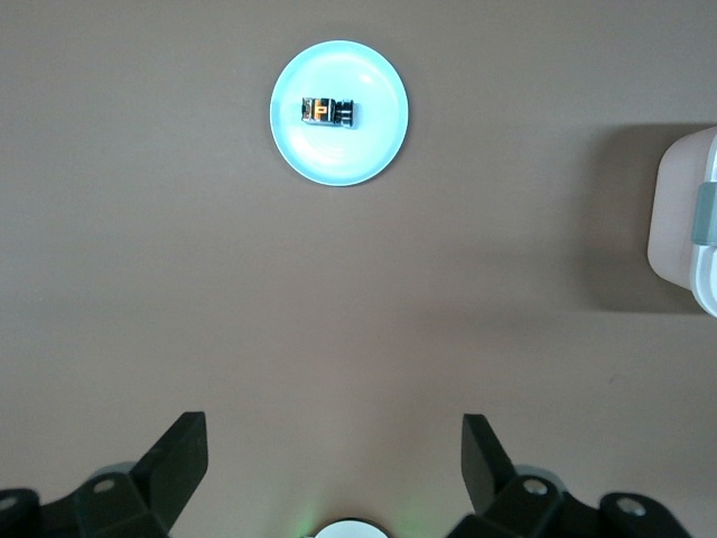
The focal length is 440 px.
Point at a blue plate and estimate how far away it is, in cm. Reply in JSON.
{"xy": [370, 157], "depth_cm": 59.3}
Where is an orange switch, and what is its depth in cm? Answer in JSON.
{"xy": [327, 110], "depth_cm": 56.0}
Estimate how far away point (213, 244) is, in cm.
63.8
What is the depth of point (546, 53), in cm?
56.2
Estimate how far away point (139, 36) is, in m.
0.590
